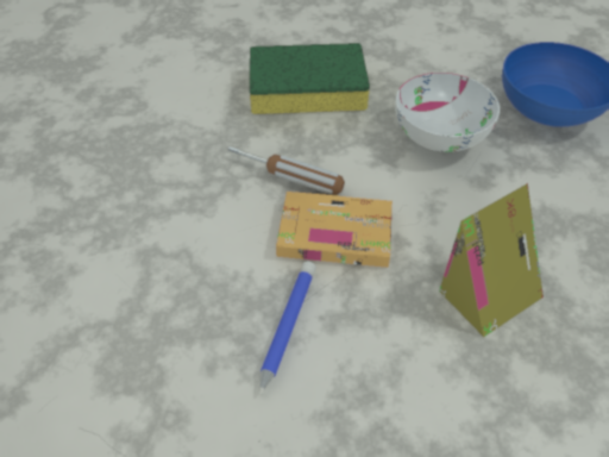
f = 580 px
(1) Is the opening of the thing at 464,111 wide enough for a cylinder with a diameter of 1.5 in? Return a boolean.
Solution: true
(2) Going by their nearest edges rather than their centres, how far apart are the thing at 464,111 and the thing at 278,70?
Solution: approximately 1.1 in
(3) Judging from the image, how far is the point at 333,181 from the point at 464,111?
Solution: approximately 5.7 in
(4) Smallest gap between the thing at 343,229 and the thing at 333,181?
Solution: approximately 0.3 in
